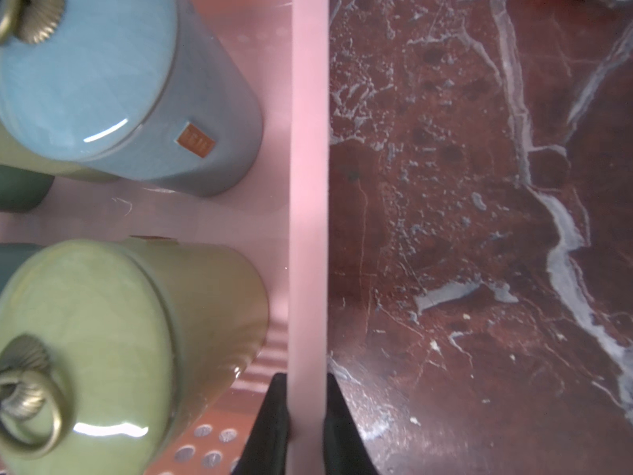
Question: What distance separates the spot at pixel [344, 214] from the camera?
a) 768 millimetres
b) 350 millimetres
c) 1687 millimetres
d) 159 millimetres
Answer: d

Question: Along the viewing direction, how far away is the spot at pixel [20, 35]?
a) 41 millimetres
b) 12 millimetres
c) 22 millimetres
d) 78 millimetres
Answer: d

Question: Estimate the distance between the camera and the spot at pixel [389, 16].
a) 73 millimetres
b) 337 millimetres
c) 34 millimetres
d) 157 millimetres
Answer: d

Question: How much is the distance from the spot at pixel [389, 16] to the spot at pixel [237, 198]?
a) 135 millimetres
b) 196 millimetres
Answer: a

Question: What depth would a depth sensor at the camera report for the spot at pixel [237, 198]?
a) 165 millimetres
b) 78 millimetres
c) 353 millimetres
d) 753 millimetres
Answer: a

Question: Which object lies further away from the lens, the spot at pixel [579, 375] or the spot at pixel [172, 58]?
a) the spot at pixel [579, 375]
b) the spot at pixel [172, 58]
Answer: a

